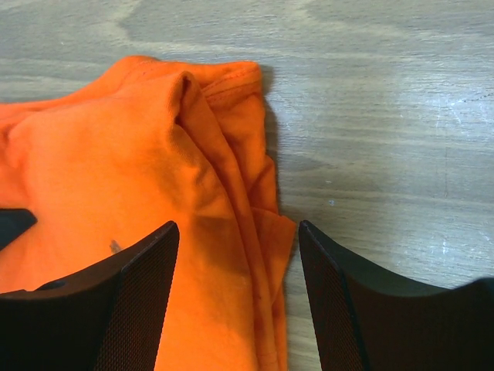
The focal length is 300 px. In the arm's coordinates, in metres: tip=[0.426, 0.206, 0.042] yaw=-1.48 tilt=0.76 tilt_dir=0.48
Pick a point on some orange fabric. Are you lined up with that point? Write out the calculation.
Orange fabric: at (158, 143)
Where the gripper would land if lowered vertically: (238, 226)
Error right in the picture ≈ -0.032 m
Error up in the picture ≈ 0.041 m
Picture right, in the arm's axes = (cos(yaw), sin(yaw)) = (cos(-1.48), sin(-1.48)) = (0.091, -0.996)
Picture up, in the arm's axes = (-sin(yaw), cos(yaw)) = (0.996, 0.091)
Move = error right · picture right + error up · picture up = -0.032 · (0.091, -0.996) + 0.041 · (0.996, 0.091) = (0.038, 0.036) m
Target = tip + move = (0.426, 0.206) + (0.038, 0.036) = (0.464, 0.242) m
Distance to move = √(0.038² + 0.036²) = 0.052 m
Lined up (within 0.02 m)? 0.052 ≥ 0.02, so no
